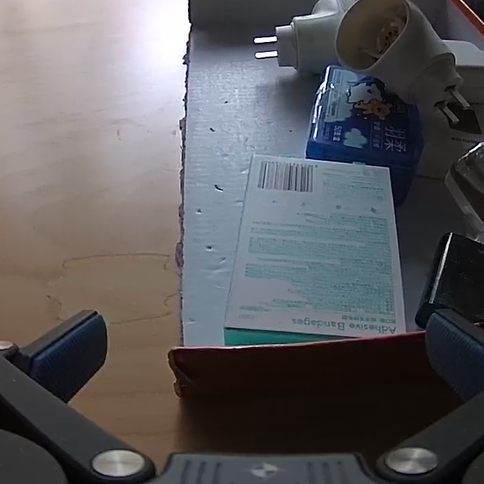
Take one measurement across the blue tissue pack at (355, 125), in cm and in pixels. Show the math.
Physical size ≈ 6.4 cm
Edge pixels: (313, 103), (419, 158)
Size in the image = √((419 − 313)² + (158 − 103)²) = 119 px
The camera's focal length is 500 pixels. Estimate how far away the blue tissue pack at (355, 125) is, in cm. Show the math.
Distance = focal length × physical size / size in the image = 500 × 6.4 / 119 = 26.9 cm
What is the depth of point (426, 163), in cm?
26.8
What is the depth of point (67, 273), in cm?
22.2
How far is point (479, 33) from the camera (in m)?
0.340
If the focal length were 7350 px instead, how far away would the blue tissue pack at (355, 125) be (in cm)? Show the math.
Distance = focal length × physical size / size in the image = 7350 × 6.4 / 119 = 395.3 cm
